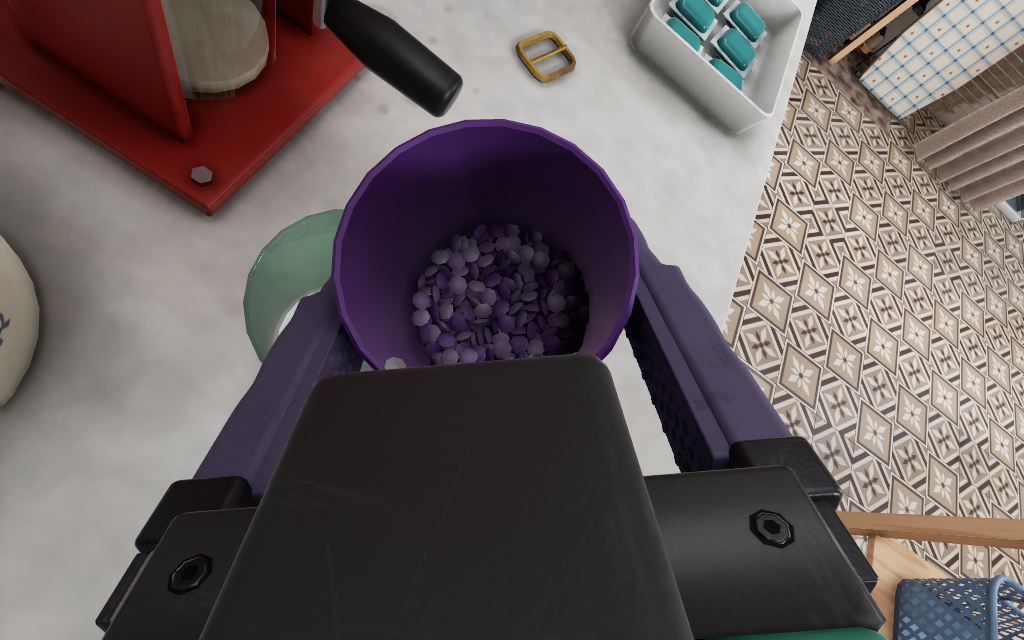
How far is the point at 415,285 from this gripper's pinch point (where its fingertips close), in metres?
0.03

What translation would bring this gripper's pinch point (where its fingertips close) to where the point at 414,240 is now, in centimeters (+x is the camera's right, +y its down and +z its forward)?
(-2.5, -0.1, -0.7)

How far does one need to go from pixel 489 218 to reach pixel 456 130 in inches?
2.09

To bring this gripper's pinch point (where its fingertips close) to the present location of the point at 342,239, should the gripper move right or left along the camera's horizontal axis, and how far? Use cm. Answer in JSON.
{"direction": "left", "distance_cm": 3.3}

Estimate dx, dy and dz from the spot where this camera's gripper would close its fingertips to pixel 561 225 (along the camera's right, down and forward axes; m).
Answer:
(0.023, -0.006, -0.007)

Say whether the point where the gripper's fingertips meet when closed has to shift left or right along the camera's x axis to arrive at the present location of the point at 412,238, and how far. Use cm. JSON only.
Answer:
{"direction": "left", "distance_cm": 2.5}

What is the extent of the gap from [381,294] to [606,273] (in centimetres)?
6.6

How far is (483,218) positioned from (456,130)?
53mm

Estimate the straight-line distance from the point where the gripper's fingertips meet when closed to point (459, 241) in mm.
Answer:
15

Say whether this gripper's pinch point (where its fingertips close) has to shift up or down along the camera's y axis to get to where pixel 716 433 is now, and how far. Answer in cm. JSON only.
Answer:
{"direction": "down", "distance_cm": 4.3}

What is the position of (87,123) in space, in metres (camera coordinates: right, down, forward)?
(-0.206, -0.095, 0.240)

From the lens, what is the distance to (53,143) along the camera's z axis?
24.2 cm

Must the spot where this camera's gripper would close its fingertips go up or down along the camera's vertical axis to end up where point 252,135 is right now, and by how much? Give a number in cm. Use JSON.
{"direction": "up", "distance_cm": 7.7}

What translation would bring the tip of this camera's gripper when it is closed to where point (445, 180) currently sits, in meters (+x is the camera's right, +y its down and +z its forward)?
(-0.012, -0.016, -0.024)

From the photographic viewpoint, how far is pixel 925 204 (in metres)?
2.56

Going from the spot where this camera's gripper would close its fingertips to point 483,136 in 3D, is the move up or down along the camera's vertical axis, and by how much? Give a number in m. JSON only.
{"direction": "up", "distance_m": 0.022}

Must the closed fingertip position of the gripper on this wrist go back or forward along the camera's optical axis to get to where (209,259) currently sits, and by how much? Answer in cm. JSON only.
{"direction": "forward", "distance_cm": 9.0}

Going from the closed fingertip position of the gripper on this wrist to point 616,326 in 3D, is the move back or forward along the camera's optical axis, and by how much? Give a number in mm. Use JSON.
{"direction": "back", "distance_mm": 56}

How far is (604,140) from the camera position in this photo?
406 millimetres

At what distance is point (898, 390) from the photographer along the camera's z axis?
1.98 meters
